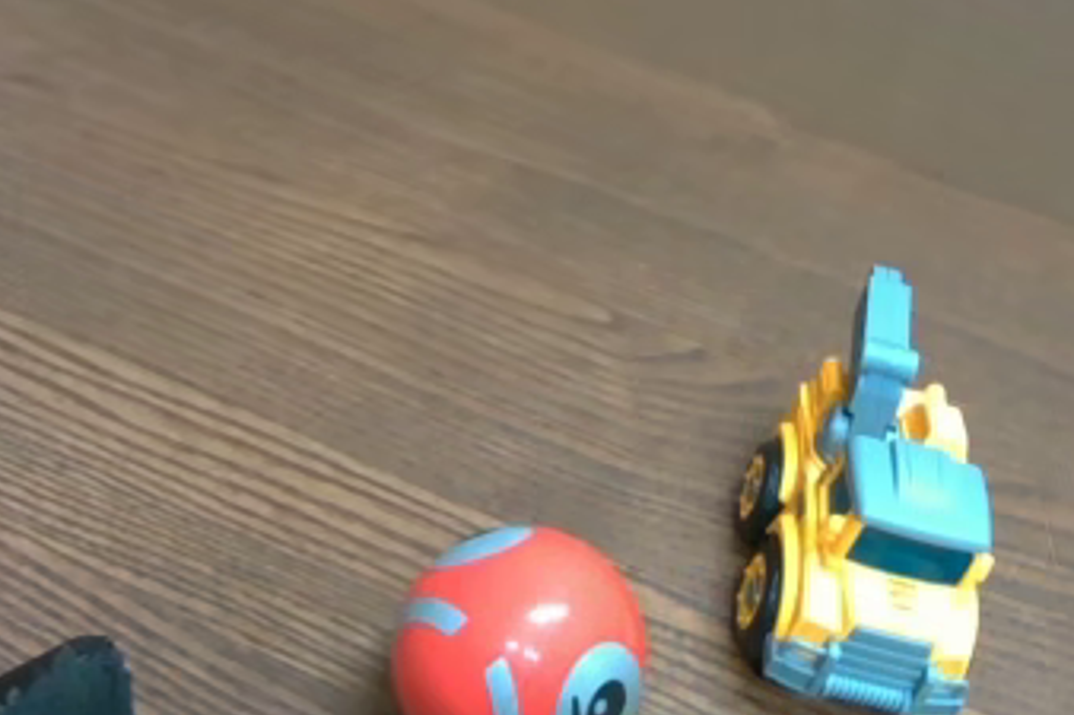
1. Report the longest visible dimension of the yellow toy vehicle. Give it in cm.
~12.0 centimetres
